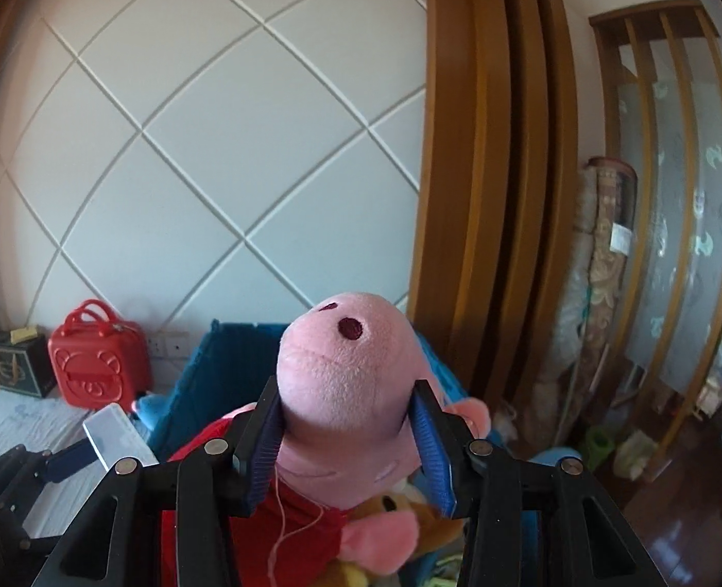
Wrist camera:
pig plush position in the image = (351, 379)
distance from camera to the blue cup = not in the image
